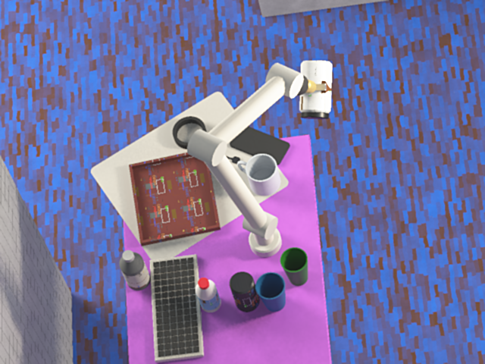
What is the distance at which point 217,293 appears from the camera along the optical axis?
5038 millimetres

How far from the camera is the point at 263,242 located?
16.741ft

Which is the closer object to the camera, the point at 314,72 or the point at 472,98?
the point at 314,72

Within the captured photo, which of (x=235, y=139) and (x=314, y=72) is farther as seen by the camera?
(x=235, y=139)

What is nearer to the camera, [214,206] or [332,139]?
[214,206]

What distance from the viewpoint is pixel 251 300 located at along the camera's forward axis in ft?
16.46

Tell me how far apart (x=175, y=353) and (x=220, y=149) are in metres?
0.75

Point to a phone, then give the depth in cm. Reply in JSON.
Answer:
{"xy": [260, 144], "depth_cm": 530.7}

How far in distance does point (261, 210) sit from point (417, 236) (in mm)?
1185

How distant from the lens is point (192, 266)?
5144 millimetres

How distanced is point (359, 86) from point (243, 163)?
121.4cm

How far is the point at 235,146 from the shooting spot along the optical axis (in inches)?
209.27

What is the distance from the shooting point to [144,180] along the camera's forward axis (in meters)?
5.31

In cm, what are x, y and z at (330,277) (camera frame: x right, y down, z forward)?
(27.7, 30.4, 600.3)

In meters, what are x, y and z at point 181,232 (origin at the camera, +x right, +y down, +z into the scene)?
(-0.167, 0.138, 5.197)

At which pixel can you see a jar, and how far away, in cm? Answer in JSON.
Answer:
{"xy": [316, 99], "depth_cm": 496.5}

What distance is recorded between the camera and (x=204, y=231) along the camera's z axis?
204.70 inches

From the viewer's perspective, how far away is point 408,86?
629.9 centimetres

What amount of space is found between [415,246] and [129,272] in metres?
1.28
